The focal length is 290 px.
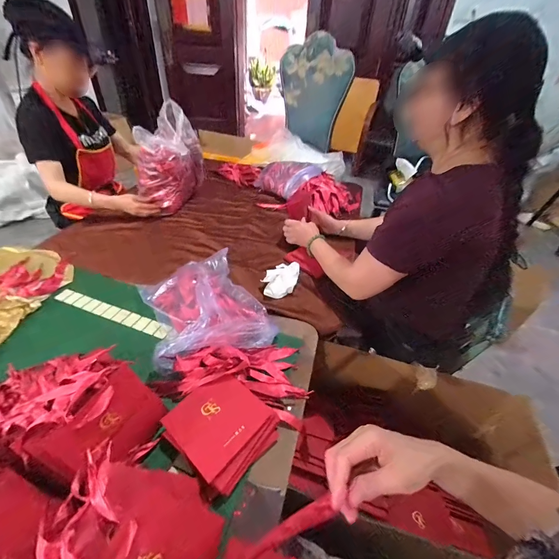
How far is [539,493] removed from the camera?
338mm

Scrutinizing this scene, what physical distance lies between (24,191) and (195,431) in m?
2.023

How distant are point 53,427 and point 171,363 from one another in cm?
21.3

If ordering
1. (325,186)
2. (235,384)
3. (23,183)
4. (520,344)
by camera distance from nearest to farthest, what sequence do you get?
1. (235,384)
2. (325,186)
3. (520,344)
4. (23,183)

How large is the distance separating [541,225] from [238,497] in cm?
265.9

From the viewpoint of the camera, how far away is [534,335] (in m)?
1.247

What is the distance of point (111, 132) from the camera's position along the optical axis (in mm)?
1243

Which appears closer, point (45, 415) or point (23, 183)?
point (45, 415)

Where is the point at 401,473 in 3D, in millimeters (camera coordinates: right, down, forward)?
(125, 199, 298)

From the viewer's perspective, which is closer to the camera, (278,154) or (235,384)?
(235,384)

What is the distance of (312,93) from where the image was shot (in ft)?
5.883

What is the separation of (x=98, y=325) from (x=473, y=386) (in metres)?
0.900

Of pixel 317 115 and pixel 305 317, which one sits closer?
pixel 305 317

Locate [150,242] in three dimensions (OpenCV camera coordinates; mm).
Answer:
(-515, -148, 1153)

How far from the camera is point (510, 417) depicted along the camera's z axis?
0.661 metres

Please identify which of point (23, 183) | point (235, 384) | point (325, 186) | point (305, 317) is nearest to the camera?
point (235, 384)

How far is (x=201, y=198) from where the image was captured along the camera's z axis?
128.9cm

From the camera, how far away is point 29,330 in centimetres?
66.0

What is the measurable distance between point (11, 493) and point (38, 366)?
0.232 metres

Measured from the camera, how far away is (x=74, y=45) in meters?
0.974

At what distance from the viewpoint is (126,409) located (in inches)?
18.66

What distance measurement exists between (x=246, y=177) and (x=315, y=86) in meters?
0.902

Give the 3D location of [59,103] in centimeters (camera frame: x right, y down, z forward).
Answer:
(-78.5, -62.9, 103.3)
